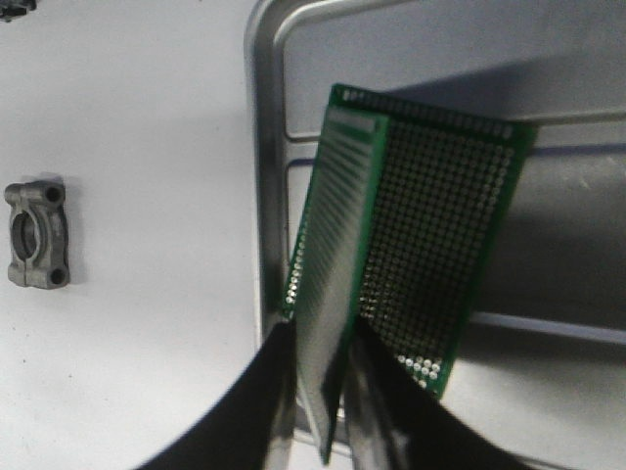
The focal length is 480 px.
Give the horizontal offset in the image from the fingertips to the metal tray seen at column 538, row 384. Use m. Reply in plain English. It comes to 0.056 m right.
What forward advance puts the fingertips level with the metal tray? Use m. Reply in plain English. Approximately 0.005 m.
